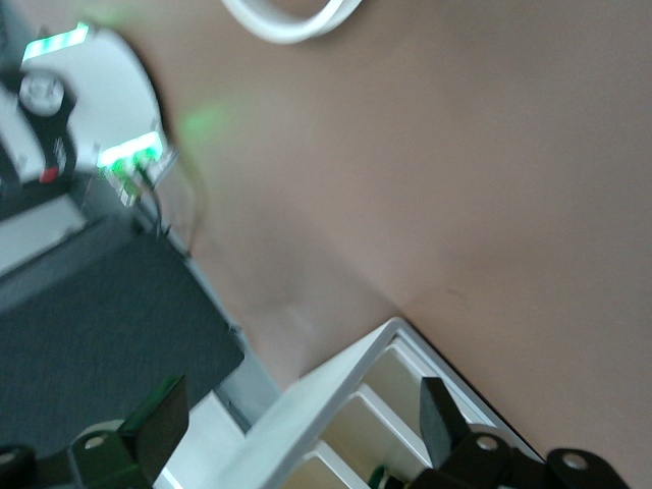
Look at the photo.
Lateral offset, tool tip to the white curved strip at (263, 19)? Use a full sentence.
The side offset from the fingertips to the white curved strip at (263, 19) works out to 41 mm left.
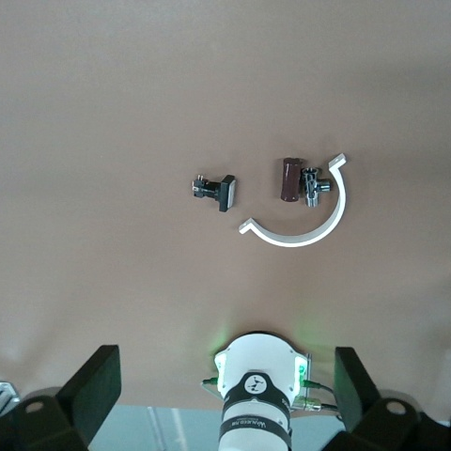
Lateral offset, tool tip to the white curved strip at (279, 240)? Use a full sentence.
The side offset from the fingertips to the white curved strip at (279, 240) works out to 58 mm right.
